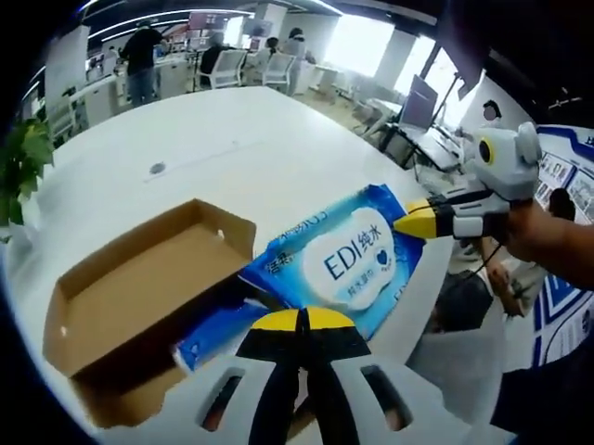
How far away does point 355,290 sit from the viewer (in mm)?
144

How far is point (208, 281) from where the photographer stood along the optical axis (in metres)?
0.165

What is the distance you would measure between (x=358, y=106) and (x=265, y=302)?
8.715 feet

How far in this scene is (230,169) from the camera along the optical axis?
1.299ft

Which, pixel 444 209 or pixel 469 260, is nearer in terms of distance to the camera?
pixel 444 209

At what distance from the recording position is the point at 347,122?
3.078 meters

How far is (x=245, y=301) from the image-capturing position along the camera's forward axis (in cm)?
19.9

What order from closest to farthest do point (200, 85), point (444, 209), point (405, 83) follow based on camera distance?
point (444, 209) < point (200, 85) < point (405, 83)

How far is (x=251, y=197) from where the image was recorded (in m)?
0.361

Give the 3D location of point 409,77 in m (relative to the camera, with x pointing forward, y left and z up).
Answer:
(3.049, -2.378, 3.237)

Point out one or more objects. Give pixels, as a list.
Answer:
- open cardboard shoe box (130, 297)

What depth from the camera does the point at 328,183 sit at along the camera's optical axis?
1.479 ft

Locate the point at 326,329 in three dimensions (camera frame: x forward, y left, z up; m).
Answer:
(0.083, -0.010, -0.052)

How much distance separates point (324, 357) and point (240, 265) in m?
0.141

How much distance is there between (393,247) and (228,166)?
0.367 meters

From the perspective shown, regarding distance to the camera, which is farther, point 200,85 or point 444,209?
point 200,85

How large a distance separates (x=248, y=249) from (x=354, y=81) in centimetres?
486.6

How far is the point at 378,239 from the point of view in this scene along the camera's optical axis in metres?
0.175
